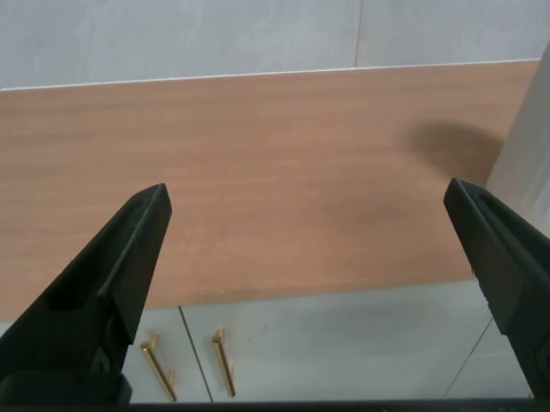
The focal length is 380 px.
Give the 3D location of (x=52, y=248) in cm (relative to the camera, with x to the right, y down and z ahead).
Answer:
(-25.8, 5.0, 42.9)

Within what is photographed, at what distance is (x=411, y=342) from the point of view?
51.2cm

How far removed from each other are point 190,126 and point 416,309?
1.530 feet

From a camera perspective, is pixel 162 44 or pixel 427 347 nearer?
pixel 427 347

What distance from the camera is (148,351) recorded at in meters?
0.412

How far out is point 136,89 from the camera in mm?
785

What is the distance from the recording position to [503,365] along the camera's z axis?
2.075ft

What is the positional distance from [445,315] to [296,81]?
0.563 m

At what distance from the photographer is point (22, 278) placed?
39.5cm

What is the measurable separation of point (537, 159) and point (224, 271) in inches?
14.33

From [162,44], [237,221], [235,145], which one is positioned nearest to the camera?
[237,221]

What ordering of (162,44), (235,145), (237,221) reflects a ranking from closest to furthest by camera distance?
(237,221)
(235,145)
(162,44)

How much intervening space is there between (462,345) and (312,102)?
19.56 inches

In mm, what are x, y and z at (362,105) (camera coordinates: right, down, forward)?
(170, -194, 712)

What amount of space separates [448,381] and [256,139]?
0.547 m

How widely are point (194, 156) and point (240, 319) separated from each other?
0.274 m

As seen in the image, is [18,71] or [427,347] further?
[18,71]

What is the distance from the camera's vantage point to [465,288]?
42.8 cm

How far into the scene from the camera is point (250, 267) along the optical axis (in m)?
0.399

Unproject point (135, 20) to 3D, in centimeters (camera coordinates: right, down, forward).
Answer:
(-27.7, -37.2, 74.1)

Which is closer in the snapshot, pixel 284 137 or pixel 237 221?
pixel 237 221

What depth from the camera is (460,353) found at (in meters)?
0.563

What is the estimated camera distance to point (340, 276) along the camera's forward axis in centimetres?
38.7
